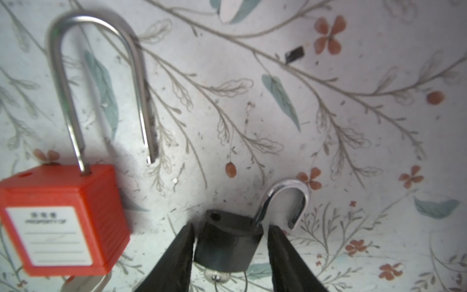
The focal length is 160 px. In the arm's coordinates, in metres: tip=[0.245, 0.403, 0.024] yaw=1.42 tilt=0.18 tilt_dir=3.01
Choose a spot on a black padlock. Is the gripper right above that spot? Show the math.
Black padlock: at (227, 249)
Where the gripper would land: (230, 234)
Offset right in the picture ≈ -0.001 m
Offset up in the picture ≈ 0.001 m
Picture right, in the arm's axes = (cos(yaw), sin(yaw)) = (cos(1.42), sin(1.42)) = (0.150, 0.989)
Picture up, in the arm's axes = (-sin(yaw), cos(yaw)) = (-0.989, 0.150)
Move = offset right × picture right + offset up × picture up = -0.001 × (0.150, 0.989) + 0.001 × (-0.989, 0.150) = (-0.001, -0.001) m
New position = tip + move = (0.245, 0.403) + (-0.001, -0.001) = (0.244, 0.402) m
Length of the move = √((-0.001)² + (-0.001)²) = 0.001 m
Lined up (within 0.02 m)? 0.001 < 0.02, so yes
